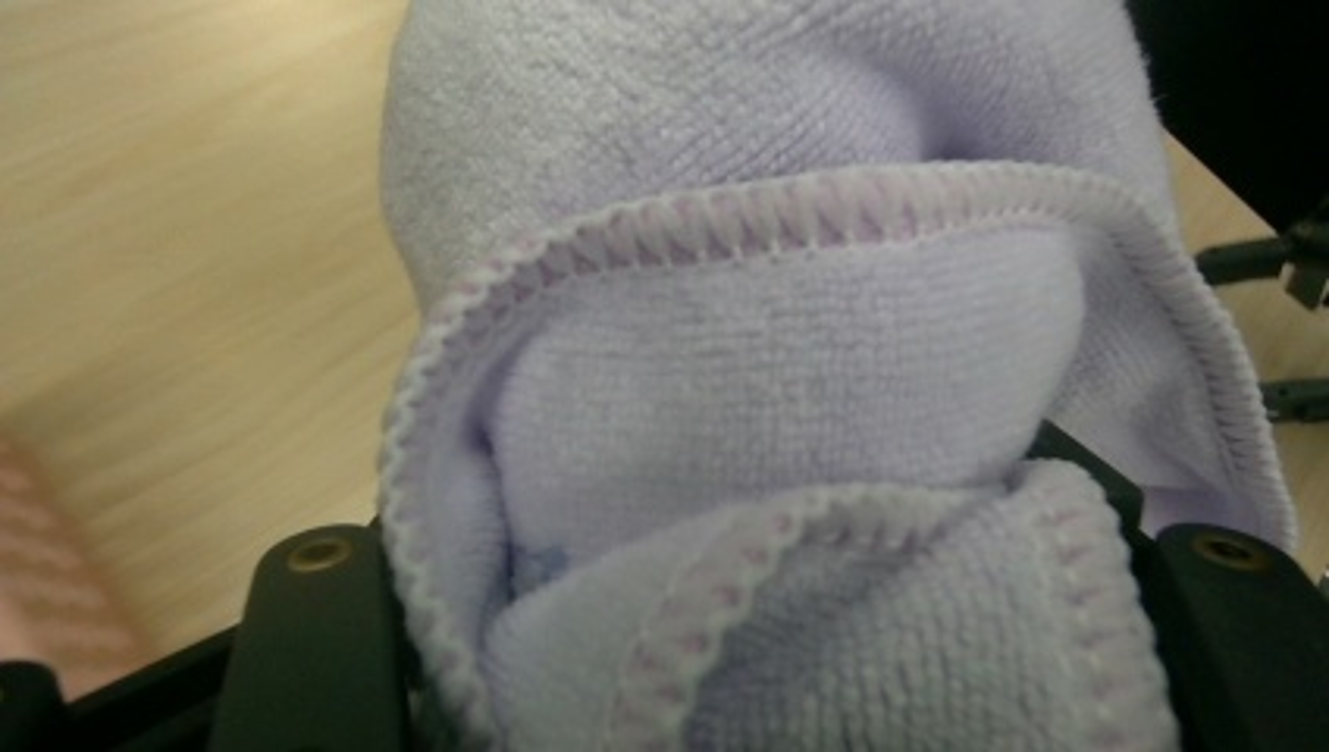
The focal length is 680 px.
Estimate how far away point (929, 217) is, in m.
0.066
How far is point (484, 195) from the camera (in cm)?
7.5
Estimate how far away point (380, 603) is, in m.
0.070
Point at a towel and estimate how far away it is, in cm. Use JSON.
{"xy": [785, 390], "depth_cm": 6.6}
